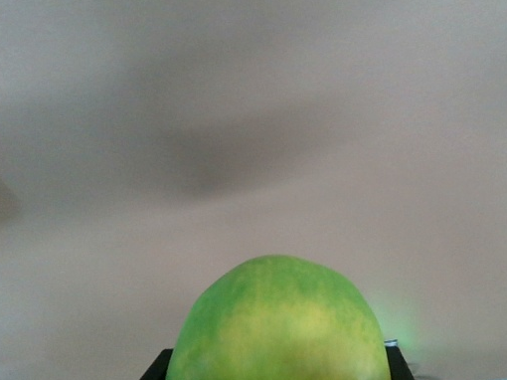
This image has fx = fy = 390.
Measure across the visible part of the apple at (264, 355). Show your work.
Real size ≈ 6.8 cm
Opposite edges: (172, 355), (386, 355)
Apparent size = 386 - 172 = 214 px
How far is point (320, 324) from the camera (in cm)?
11.5
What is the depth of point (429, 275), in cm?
50.0
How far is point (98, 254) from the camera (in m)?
0.453
